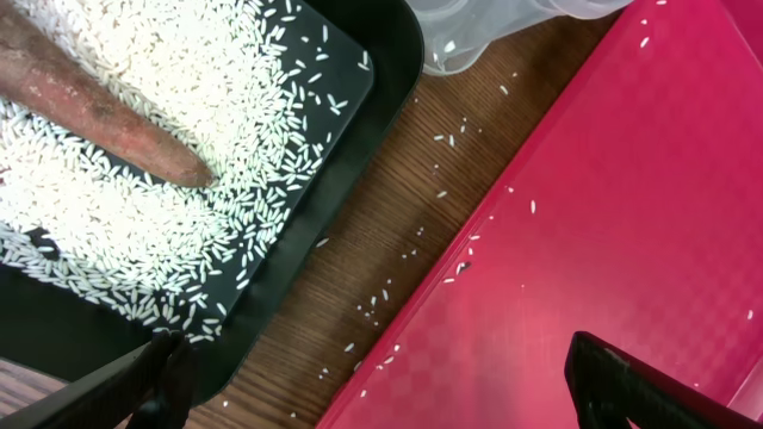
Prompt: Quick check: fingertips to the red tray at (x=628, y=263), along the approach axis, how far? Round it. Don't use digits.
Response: fourteen centimetres

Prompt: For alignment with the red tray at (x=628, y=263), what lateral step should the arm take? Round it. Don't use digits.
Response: sixteen centimetres to the right

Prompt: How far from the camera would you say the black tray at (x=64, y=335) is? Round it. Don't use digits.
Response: fifteen centimetres

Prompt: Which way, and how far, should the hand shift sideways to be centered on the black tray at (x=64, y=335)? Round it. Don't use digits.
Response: thirteen centimetres to the left

